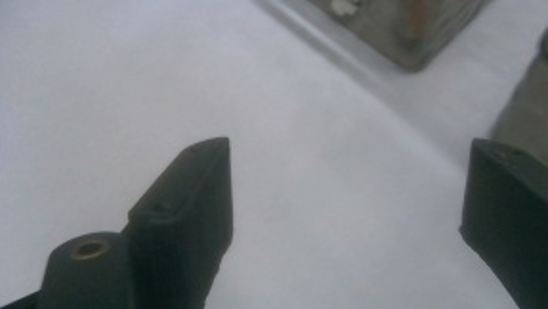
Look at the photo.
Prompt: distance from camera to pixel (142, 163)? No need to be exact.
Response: Approximately 0.24 metres.

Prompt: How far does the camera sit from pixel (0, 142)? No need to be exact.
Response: Its depth is about 0.26 metres.

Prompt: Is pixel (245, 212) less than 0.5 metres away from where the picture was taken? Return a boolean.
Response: true

